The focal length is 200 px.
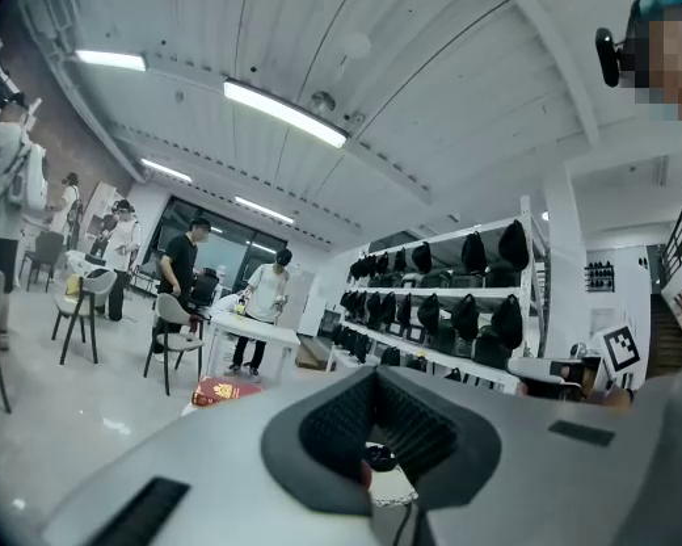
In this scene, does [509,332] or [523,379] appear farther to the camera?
[509,332]

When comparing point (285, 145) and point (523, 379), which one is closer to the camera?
point (523, 379)

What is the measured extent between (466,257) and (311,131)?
1665mm

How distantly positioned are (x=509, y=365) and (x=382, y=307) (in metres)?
1.45

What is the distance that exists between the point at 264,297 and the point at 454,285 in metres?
2.08

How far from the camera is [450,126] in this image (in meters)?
1.38

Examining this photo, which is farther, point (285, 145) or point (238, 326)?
point (285, 145)

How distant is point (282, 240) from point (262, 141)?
3231 mm

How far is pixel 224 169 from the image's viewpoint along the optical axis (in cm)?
321.1

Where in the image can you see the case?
(378, 458)

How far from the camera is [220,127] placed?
222.5 cm

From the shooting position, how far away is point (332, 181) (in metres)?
2.88

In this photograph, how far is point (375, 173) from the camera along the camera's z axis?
2130 millimetres

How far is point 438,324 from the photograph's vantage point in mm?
1262

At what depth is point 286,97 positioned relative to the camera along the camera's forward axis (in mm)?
1590

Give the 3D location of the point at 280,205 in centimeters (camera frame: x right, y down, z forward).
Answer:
(-134.7, -145.7, 416.6)

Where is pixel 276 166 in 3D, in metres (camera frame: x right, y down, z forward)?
(-1.053, -1.660, 2.865)

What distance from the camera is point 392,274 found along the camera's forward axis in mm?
2085
